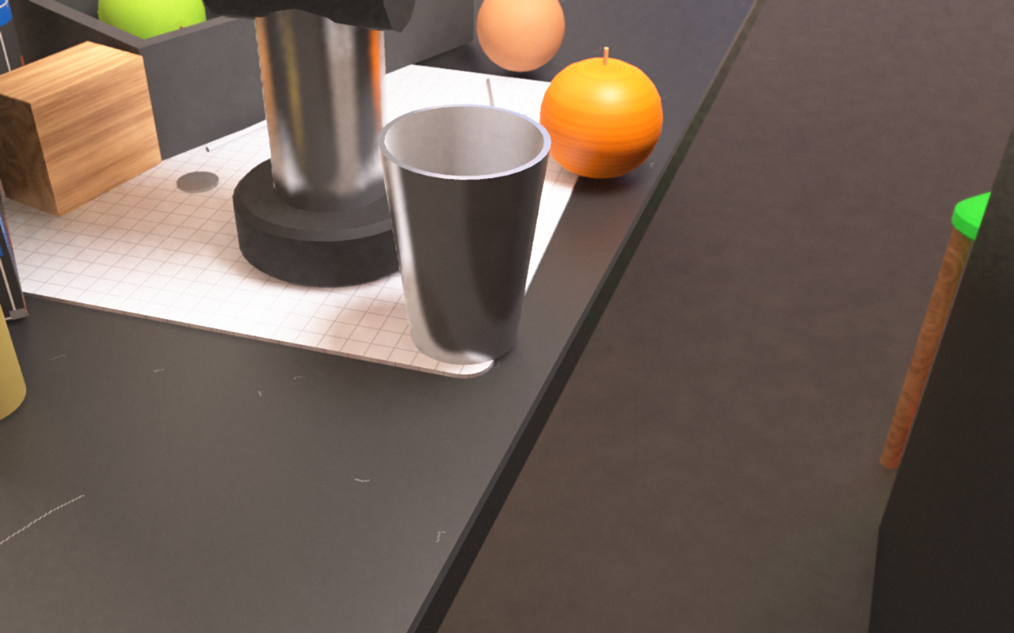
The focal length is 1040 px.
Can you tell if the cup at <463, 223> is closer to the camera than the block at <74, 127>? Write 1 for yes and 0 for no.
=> 1
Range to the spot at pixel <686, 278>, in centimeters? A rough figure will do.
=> ~208 centimetres.
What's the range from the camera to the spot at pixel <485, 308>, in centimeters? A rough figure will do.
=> ~48 centimetres.
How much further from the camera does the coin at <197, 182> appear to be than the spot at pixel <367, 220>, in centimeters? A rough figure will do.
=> ~10 centimetres.
